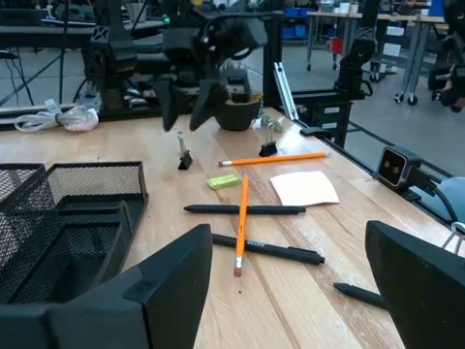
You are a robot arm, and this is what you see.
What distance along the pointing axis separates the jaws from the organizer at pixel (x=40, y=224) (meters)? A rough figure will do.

0.15m

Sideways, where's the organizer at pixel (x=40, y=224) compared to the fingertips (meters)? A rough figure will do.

Left 0.20m

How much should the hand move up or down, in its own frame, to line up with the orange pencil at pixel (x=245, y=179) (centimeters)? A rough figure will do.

Down 9cm

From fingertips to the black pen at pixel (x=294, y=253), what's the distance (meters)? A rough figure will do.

0.21m

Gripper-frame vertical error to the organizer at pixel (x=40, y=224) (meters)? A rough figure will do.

Down 0.08m

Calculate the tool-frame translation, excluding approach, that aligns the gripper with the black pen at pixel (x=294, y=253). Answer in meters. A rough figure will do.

Right 0.03m, down 0.12m

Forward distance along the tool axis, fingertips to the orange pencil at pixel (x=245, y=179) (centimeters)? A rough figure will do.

30cm

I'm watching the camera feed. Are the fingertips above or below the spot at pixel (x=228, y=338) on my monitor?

Above

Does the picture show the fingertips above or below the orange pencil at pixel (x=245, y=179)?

Below

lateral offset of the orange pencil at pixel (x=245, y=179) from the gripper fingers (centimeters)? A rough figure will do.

Left 3cm

